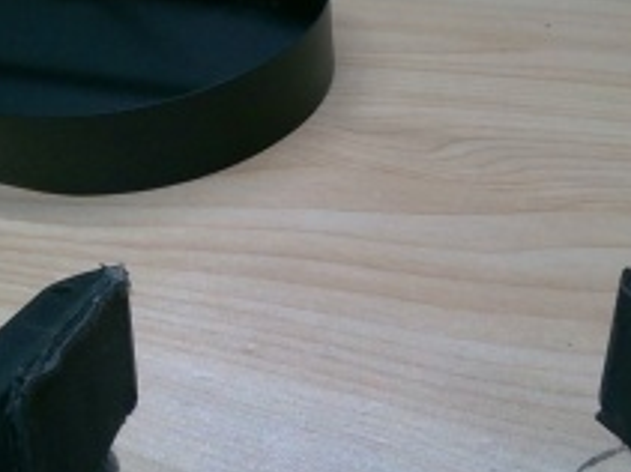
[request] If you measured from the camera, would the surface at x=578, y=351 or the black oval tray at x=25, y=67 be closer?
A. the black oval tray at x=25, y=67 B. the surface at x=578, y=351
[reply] B
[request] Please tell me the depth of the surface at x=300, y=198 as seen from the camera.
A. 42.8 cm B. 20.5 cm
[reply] B
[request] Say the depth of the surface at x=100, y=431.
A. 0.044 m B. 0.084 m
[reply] B
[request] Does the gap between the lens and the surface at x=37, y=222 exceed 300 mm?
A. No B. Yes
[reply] A
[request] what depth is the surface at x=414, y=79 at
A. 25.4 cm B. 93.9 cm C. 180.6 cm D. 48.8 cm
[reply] A
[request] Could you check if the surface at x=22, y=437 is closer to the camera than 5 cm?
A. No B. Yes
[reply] A
